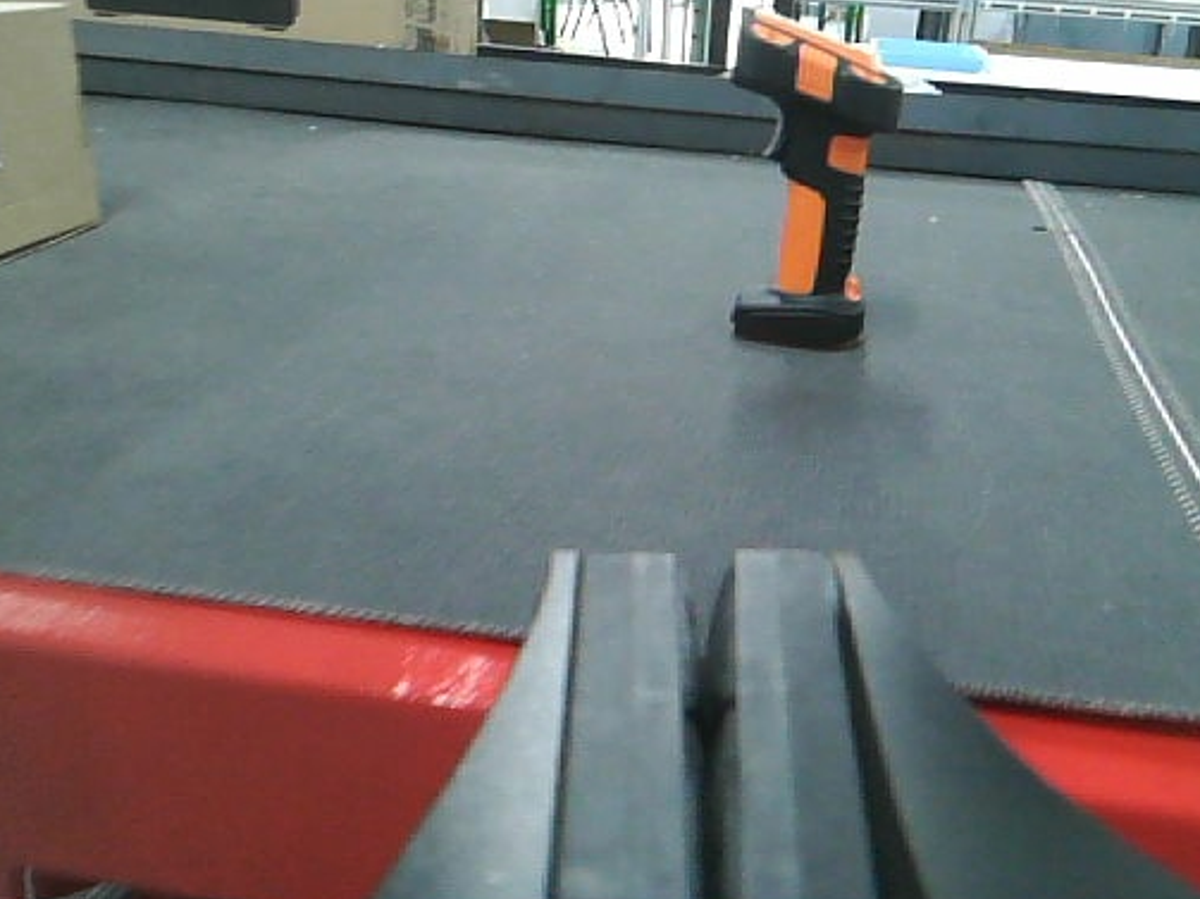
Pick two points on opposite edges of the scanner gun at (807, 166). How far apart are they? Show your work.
Physical size: about 17.5 cm
Endpoints: (785, 343), (824, 33)
Apparent size = sqrt((824 - 785)^2 + (343 - 33)^2) = 312 px
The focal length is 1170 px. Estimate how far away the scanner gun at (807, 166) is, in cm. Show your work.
Depth = focal length * physical size / apparent size = 1170 * 17.5 / 312 = 65.6 cm
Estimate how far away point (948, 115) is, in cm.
116.6
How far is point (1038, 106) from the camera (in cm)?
114.6
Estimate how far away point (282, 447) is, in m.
0.515
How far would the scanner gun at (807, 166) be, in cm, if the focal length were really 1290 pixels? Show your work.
Depth = focal length * physical size / apparent size = 1290 * 17.5 / 312 = 72.4 cm
